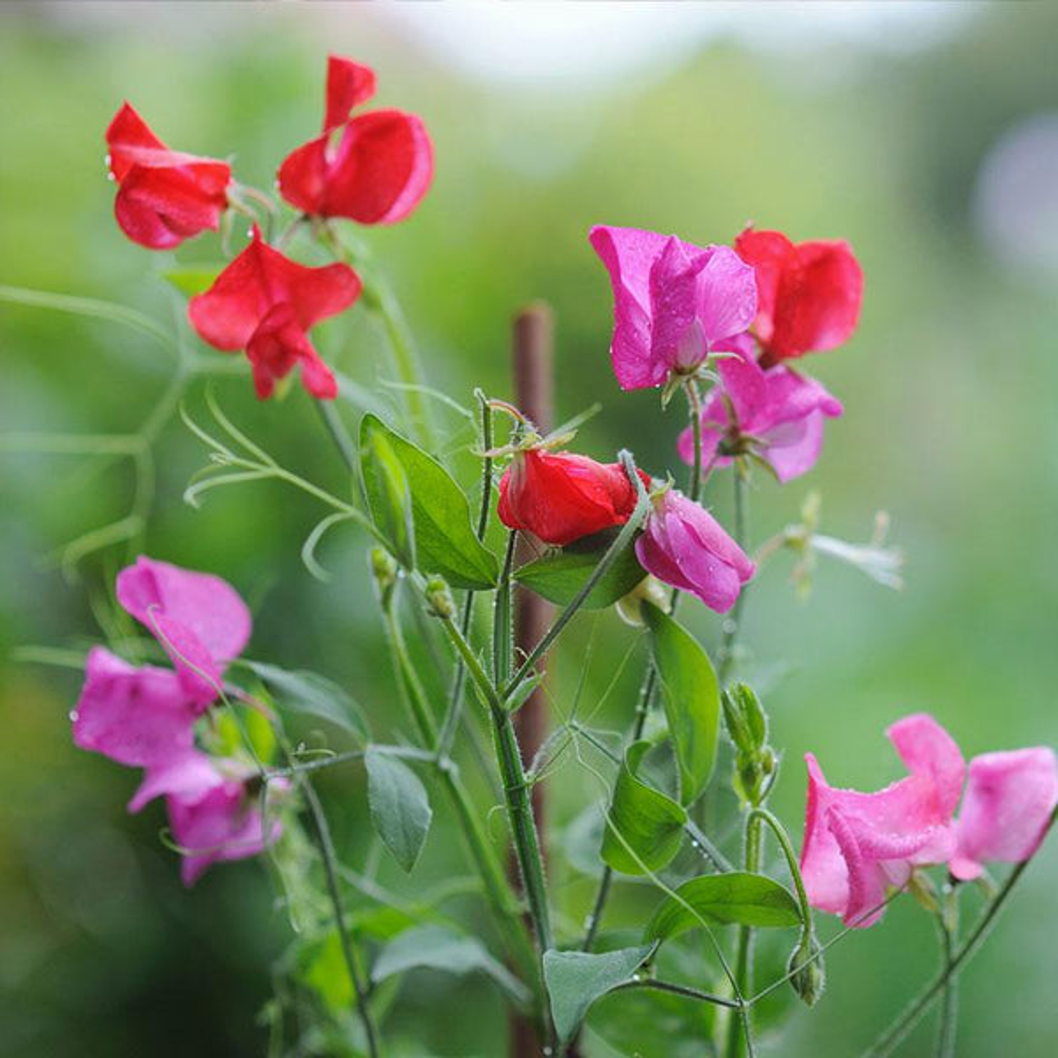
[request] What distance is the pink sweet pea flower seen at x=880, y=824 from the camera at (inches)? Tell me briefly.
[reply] Around 22.9 inches.
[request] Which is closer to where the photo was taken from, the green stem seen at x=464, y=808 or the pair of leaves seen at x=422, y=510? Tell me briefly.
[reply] That would be the pair of leaves.
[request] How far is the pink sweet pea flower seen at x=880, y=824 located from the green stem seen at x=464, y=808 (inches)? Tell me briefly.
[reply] About 4.9 inches, straight-line.
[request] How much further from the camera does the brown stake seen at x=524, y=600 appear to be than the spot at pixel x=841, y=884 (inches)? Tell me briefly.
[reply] The brown stake seen at x=524, y=600 is 5.7 inches farther back.
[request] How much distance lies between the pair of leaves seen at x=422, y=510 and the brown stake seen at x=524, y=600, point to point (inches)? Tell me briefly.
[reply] The distance is about 7.1 inches.
